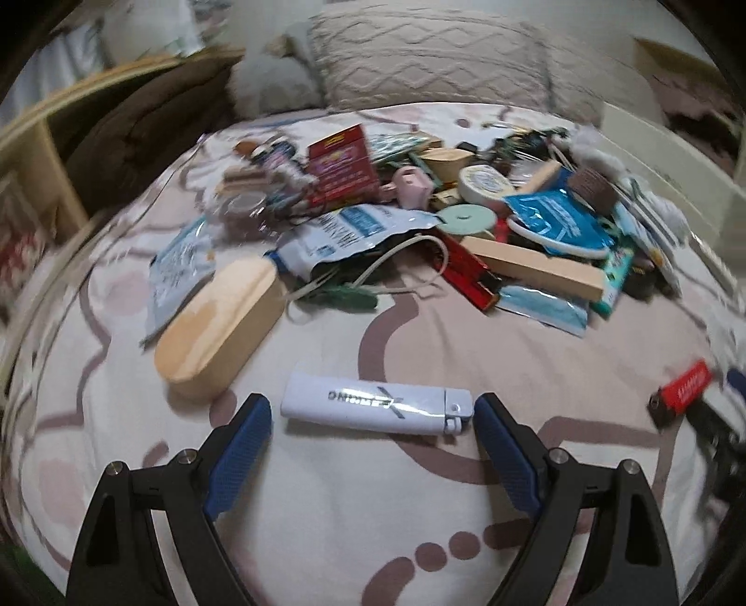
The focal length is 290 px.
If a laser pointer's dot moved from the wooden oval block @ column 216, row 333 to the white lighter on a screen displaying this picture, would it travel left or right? right
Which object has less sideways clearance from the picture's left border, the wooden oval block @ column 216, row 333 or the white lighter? the wooden oval block
